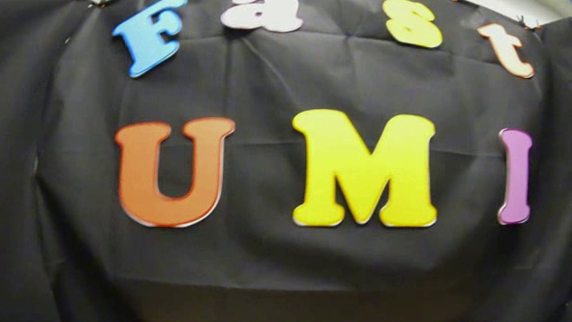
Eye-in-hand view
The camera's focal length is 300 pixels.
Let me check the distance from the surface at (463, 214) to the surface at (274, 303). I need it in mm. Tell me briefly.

About 539 millimetres apart.

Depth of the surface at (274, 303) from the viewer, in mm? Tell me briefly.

The camera is 592 millimetres from the surface at (274, 303).

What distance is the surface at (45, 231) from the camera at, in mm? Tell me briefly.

The surface at (45, 231) sits about 591 millimetres away.

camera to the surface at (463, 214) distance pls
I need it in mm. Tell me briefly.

I'd say 630 millimetres.

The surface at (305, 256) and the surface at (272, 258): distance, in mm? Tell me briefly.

Around 77 millimetres, point to point.

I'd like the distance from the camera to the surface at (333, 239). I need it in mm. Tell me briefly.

Somewhere near 622 millimetres.

